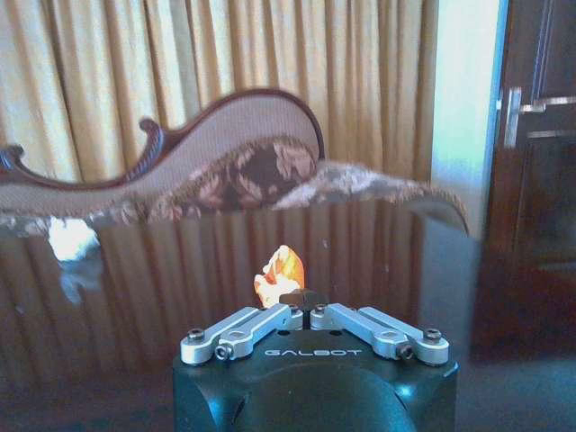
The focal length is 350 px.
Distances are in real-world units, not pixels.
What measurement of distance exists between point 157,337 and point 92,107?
212.4 cm

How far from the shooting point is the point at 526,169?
157.9cm

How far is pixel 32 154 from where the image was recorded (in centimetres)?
197.8

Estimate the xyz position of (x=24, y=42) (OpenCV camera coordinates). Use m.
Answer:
(-1.355, -0.917, 1.826)

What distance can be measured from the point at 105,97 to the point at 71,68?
21.8cm

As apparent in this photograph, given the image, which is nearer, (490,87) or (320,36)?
(490,87)

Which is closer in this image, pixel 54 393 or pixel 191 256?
pixel 54 393

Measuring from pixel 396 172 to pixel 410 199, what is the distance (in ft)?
5.330

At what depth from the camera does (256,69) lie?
2146 mm

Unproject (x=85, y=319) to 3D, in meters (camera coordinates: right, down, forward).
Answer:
(-0.153, 0.078, 0.269)

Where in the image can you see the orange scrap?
(280, 273)

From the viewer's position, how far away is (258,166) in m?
1.436

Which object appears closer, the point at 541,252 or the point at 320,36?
the point at 541,252

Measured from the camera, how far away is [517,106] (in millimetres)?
1494

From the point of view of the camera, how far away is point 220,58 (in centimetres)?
206.6

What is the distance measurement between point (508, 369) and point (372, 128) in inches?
89.87

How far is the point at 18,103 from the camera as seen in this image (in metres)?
1.893

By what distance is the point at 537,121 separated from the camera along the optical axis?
4.982 feet
